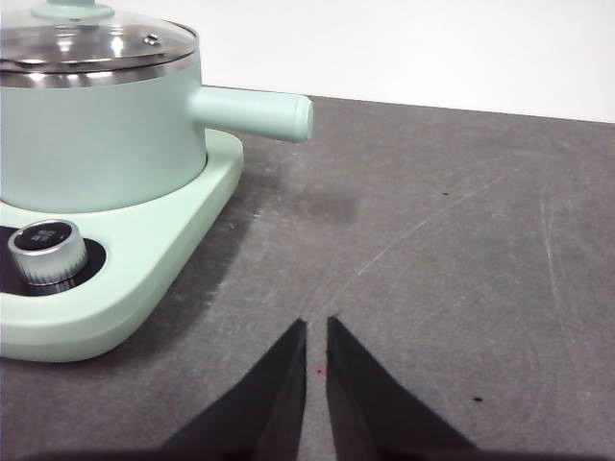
From where this photo was taken, how far away is point [67, 326] (centimetres)? Roughly is fine. Number only.
21

Depth to point [173, 68], please. (Unit: centimetres) Roughly is fine. Number only.
28

Looking at this photo, what's the depth of point [34, 417] (centimetres)? Roughly is fine. Number only.
22

Is the separation between point [545, 424] and the camera under 46 cm? Return a boolean.
True

